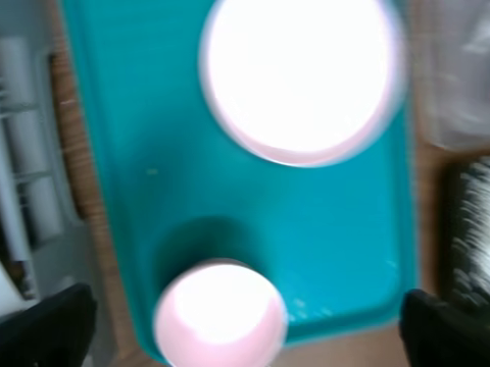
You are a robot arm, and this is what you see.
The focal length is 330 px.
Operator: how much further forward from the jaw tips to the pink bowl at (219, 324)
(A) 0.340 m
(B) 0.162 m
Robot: B
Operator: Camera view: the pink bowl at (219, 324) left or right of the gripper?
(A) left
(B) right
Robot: A
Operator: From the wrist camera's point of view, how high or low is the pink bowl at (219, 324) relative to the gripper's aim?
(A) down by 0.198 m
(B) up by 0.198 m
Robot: A
